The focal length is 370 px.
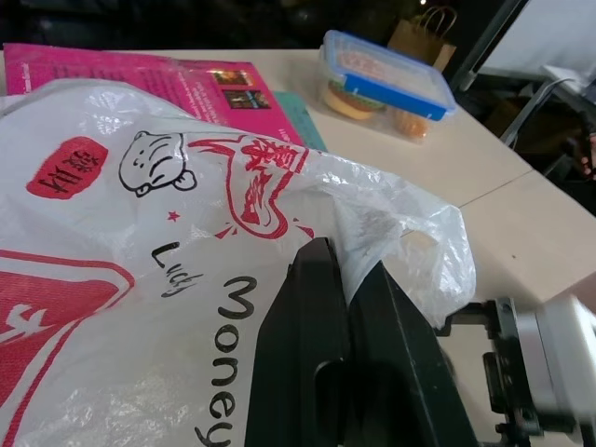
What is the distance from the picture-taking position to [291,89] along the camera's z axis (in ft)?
1.781

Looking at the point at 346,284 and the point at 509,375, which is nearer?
the point at 346,284

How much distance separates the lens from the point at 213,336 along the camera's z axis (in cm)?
10.6

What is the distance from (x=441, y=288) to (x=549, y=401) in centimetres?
13.1

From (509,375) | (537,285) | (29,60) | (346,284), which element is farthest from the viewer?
(537,285)

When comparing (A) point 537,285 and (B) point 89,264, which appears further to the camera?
(A) point 537,285

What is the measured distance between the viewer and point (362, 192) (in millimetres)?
106

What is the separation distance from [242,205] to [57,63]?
314mm

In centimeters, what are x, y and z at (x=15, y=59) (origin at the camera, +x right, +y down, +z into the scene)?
(-23.8, -14.0, 30.9)

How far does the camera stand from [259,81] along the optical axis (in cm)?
42.3

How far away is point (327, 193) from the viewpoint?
106 millimetres

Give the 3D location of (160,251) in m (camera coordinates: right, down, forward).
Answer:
(-0.048, 0.010, 0.131)

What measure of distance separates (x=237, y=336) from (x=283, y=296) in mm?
43

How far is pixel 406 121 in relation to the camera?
1.785ft

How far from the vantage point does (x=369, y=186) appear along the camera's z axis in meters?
0.108

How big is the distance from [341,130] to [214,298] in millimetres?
441

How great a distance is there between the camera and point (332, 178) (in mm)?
111
